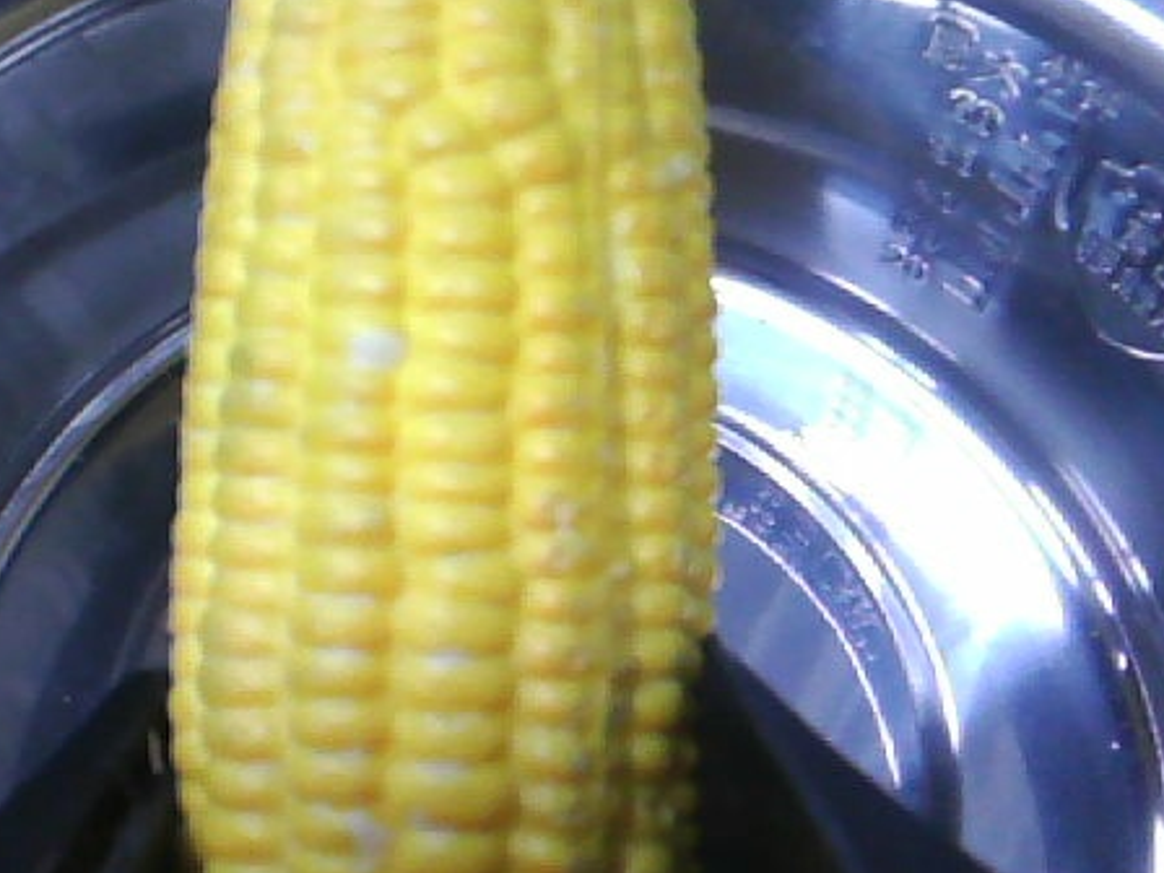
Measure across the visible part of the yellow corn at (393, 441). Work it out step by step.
Physical size ≈ 4.2 cm
Edge pixels: (183, 441), (710, 441)
Apparent size = 710 - 183 = 527 px
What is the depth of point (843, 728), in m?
0.203
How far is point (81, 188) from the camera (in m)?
0.190
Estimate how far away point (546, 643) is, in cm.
9.0
